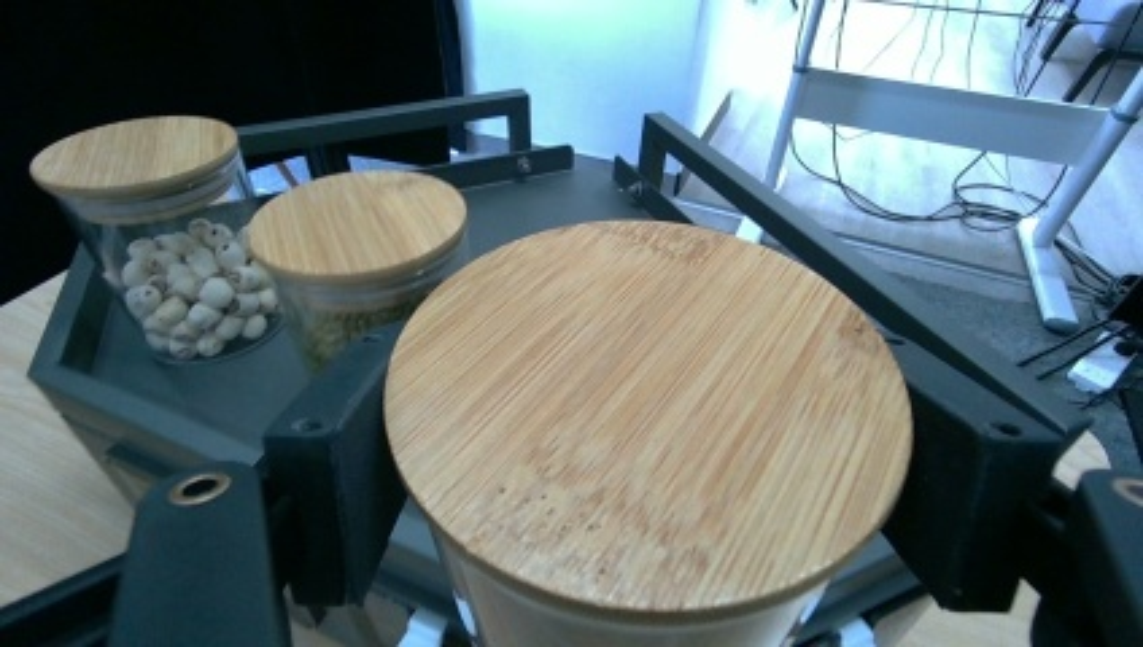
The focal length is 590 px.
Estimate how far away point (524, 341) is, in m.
0.078
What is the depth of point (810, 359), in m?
0.074
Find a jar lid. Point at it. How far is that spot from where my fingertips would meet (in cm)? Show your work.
Where the fingertips would meet: pixel (616, 356), depth: about 11.2 cm
Jar lid: pixel (645, 405), depth: about 6.9 cm
Forward = object depth - fingertip depth = 6.9 - 11.2 = -4.3 cm
Right of the fingertips: about 0.0 cm
Down from the fingertips: about 0.3 cm
Total distance = sqrt(forward^2 + right^2 + down^2) = sqrt((-4.3)^2 + 0.0^2 + 0.3^2) = 4.3 cm
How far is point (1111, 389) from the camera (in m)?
1.238
